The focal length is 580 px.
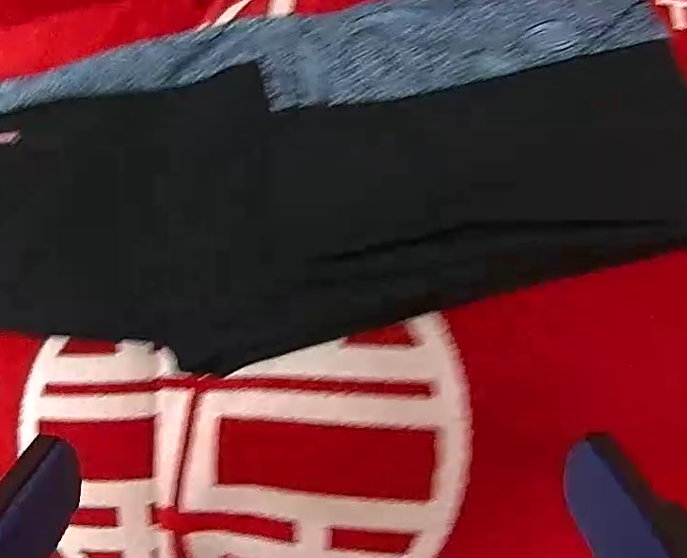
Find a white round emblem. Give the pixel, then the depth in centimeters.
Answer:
(240, 480), 30.8 centimeters

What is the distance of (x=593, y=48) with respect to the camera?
26.3 centimetres

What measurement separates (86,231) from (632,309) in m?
0.319

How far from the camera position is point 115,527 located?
31.7 cm

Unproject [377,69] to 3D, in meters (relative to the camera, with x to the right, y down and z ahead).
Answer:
(0.019, -0.115, 0.303)

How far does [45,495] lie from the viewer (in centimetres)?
9.7

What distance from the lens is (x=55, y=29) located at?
374mm

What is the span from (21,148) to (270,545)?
11.53 inches

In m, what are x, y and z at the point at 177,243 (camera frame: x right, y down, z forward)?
(-0.094, -0.020, 0.319)

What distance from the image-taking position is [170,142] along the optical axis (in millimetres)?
325

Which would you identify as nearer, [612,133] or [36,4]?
[612,133]

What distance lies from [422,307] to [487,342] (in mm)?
40

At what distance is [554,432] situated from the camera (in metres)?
0.289

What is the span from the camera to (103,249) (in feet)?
1.061

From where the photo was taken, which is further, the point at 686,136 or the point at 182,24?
the point at 182,24

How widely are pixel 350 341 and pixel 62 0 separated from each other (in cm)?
32.2

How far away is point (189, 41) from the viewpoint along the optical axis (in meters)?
0.330
